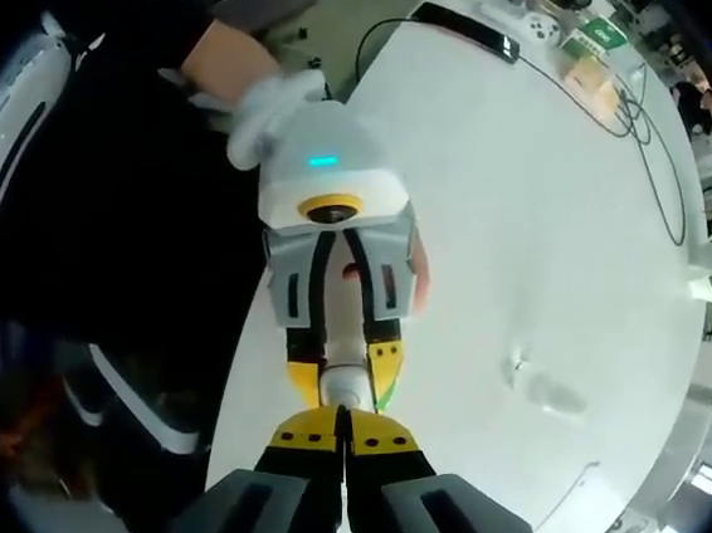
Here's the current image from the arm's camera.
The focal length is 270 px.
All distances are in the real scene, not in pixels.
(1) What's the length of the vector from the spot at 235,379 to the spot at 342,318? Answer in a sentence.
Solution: The distance from the spot at 235,379 to the spot at 342,318 is 0.125 m.
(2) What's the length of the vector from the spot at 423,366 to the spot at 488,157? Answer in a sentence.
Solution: The distance from the spot at 423,366 to the spot at 488,157 is 0.227 m.
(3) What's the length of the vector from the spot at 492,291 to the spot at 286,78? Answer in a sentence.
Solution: The distance from the spot at 492,291 to the spot at 286,78 is 0.243 m.
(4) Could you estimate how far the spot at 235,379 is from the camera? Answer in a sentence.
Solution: The spot at 235,379 has a depth from the camera of 0.228 m.
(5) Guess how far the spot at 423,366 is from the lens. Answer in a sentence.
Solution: The distance from the camera to the spot at 423,366 is 0.232 m.
